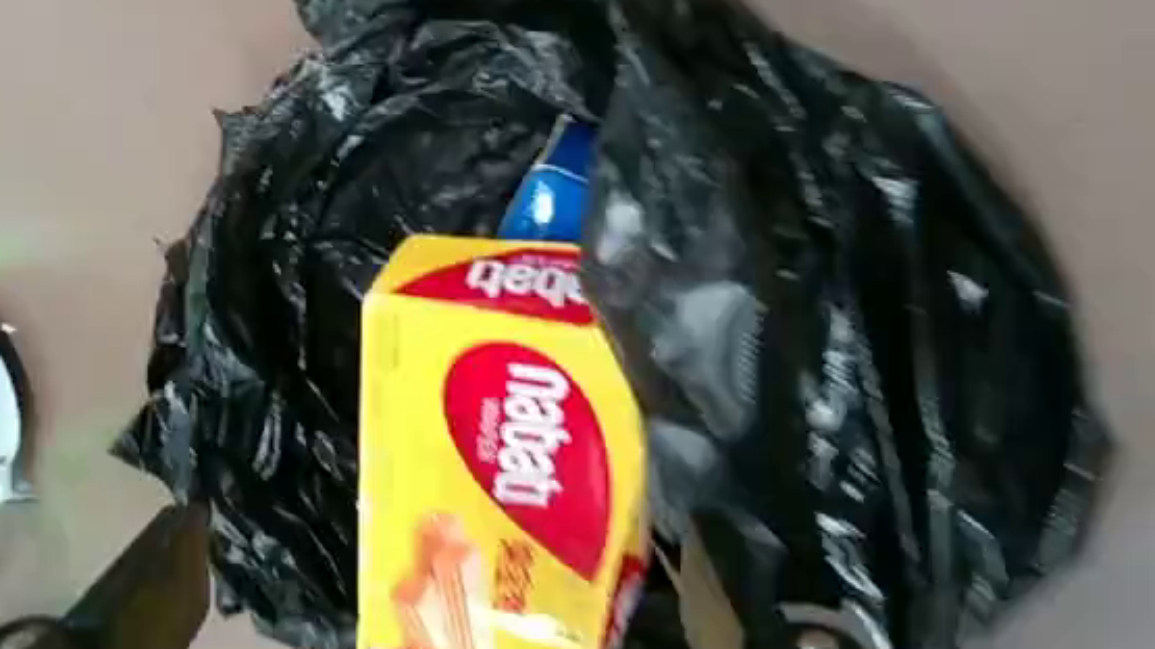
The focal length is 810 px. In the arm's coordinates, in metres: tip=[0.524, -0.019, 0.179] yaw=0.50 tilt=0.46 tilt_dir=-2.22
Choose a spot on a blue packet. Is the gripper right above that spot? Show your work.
Blue packet: at (548, 188)
Where the gripper would land: (591, 352)
Offset right in the picture ≈ -0.025 m
Offset up in the picture ≈ 0.039 m
Picture right, in the arm's axes = (cos(yaw), sin(yaw)) = (cos(0.50), sin(0.50)) = (0.878, 0.479)
Picture up, in the arm's axes = (-sin(yaw), cos(yaw)) = (-0.479, 0.878)
Move = offset right · picture right + offset up · picture up = -0.025 · (0.878, 0.479) + 0.039 · (-0.479, 0.878) = (-0.041, 0.022) m
Goal = tip + move = (0.524, -0.019) + (-0.041, 0.022) = (0.483, 0.003) m
Distance to move = √((-0.041)² + 0.022²) = 0.047 m
Lined up (within 0.02 m)? 0.047 ≥ 0.02, so no
